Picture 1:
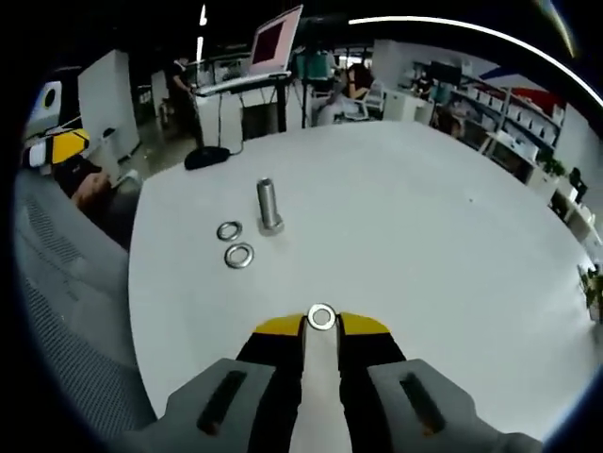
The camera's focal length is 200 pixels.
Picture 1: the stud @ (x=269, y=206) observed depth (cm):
22.4
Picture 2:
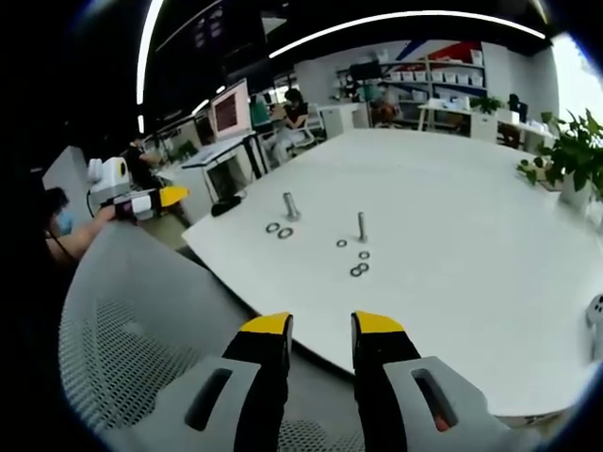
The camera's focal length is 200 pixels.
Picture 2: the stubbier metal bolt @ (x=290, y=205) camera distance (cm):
45.1
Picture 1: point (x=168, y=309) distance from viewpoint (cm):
15.9
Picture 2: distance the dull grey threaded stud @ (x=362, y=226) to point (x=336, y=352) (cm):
21.2
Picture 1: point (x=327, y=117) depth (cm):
208.0
